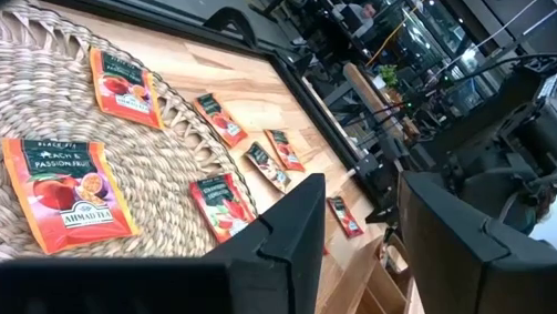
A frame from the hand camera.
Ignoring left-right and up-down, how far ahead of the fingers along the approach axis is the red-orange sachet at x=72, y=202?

About 3.7 inches.

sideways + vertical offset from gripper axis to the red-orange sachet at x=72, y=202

6.7 inches to the left / 2.5 inches down.

